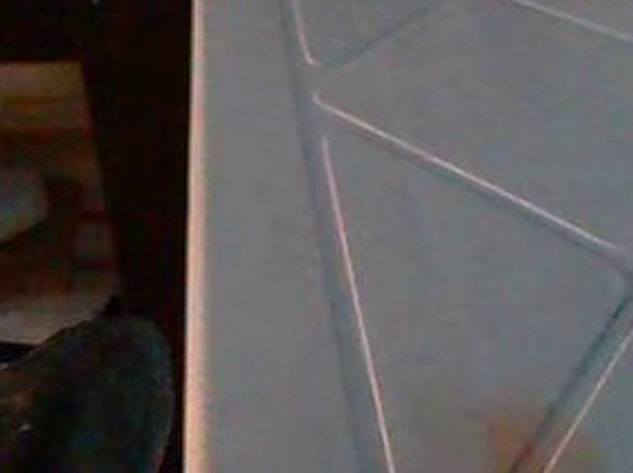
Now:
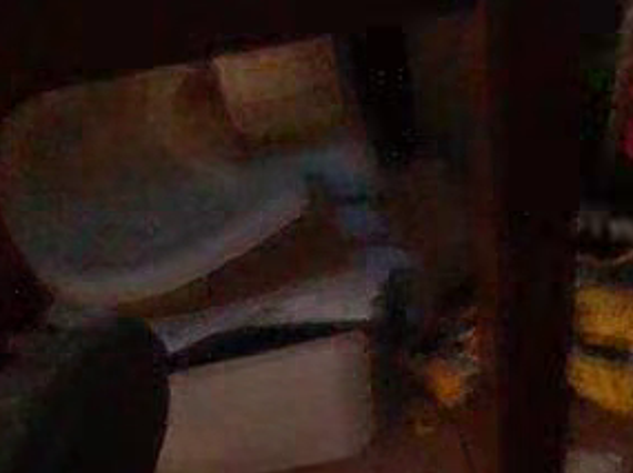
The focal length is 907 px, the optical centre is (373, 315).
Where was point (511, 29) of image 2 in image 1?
[113, 102]
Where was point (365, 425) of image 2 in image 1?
hidden
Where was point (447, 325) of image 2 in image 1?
hidden
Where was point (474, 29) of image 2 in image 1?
[80, 93]
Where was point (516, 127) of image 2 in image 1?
[136, 207]
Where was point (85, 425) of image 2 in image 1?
on the gripper
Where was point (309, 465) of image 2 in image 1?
out of view
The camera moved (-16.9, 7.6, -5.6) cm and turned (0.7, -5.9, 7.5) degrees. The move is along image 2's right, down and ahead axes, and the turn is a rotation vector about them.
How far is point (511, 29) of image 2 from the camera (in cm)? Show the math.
Same point in image 1: (113, 102)
Lens distortion: small
Corrected for the turn = (113, 102) rotated by (-0.7, 5.9, -7.5) degrees = (188, 148)
Disparity in x = 188 − 511 = -323 px
Pixels from centre = 188 − 373 = -185 px
Depth = (focal length × move right − pixels from centre × move ahead) / disparity = (907 × (-16.9) − (-185) × (-5.6)) / (-323) = (-15328.3 − 1036) / (-323) = -16364.3 / (-323) = 50.7 cm
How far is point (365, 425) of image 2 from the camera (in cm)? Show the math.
Same point in image 1: hidden, so can't triangulate
Depth ≈ 99.8 cm
